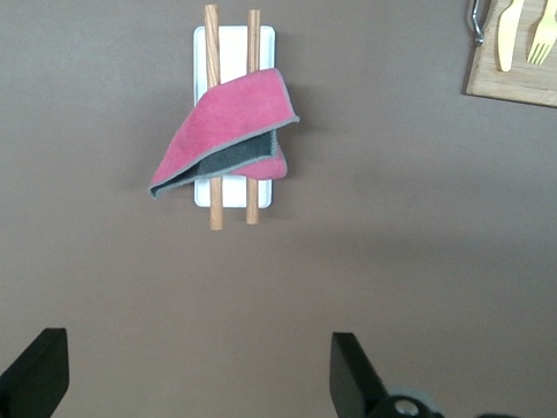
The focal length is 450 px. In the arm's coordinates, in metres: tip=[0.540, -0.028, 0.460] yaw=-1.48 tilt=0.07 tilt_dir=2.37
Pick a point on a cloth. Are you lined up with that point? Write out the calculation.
Cloth: at (226, 133)
Where the gripper would land: (239, 190)
Gap right in the picture ≈ -0.009 m
Gap up in the picture ≈ 0.078 m
Picture right, in the arm's axes = (cos(yaw), sin(yaw)) = (cos(-1.48), sin(-1.48)) = (0.091, -0.996)
Picture up, in the arm's axes = (-sin(yaw), cos(yaw)) = (0.996, 0.091)
Move = gap right × picture right + gap up × picture up = -0.009 × (0.091, -0.996) + 0.078 × (0.996, 0.091) = (0.077, 0.016) m
Goal = tip + move = (0.540, -0.028) + (0.077, 0.016) = (0.617, -0.012) m
Distance to move = √(0.077² + 0.016²) = 0.079 m
Lined up (within 0.02 m)? 0.079 ≥ 0.02, so no
